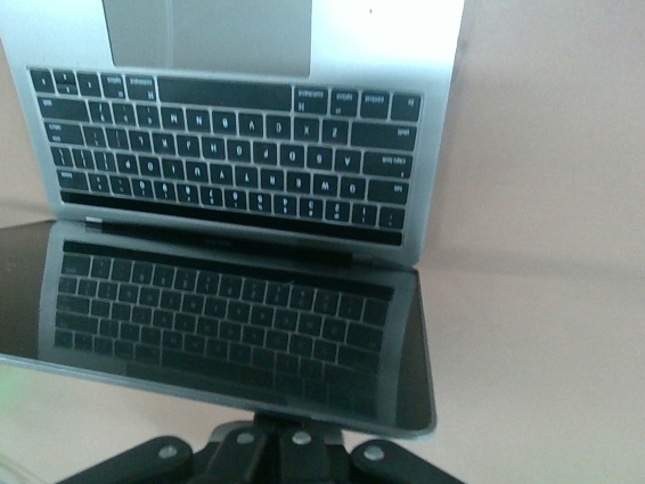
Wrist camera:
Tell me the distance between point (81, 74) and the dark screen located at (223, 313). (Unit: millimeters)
210 millimeters
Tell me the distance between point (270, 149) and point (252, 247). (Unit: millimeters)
78 millimeters
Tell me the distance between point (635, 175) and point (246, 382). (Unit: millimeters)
260 millimeters
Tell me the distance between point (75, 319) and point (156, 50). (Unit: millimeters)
181 millimeters
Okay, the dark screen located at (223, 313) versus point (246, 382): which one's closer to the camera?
point (246, 382)
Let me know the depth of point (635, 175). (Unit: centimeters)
26.8 centimeters
